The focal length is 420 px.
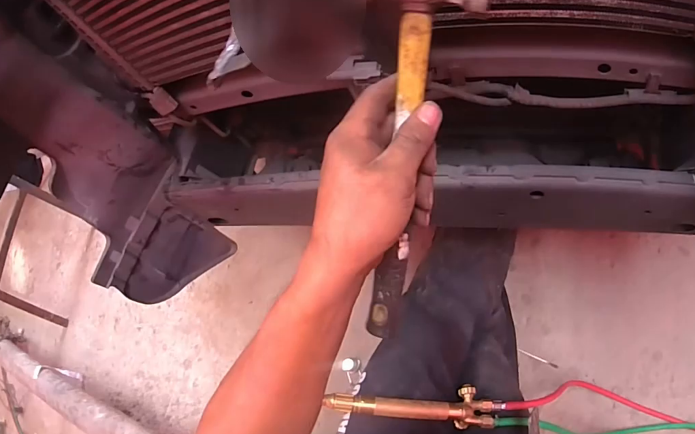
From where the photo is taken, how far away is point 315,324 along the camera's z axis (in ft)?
0.913

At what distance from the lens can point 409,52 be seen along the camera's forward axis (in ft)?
0.874

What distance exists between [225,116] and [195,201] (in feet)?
0.556

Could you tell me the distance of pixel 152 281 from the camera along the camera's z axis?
1.813 ft

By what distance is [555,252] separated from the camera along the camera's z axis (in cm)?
90.3

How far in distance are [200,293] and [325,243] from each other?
108.2 centimetres

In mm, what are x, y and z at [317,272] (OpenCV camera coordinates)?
(-20, 36, 270)

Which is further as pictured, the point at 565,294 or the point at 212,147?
the point at 565,294

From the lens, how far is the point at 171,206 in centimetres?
56.4

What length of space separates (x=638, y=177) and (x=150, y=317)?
139.2cm

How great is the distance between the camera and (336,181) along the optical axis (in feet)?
0.861

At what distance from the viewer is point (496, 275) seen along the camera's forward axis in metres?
0.741

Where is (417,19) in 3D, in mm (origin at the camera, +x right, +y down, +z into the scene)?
(47, -135, 257)

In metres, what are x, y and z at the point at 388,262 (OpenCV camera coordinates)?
(0.031, 0.034, 0.317)

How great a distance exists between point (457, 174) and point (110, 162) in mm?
431

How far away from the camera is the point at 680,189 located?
1.063 feet

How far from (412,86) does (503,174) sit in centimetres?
17.4

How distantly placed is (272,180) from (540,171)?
307 millimetres

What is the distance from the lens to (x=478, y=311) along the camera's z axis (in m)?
0.674
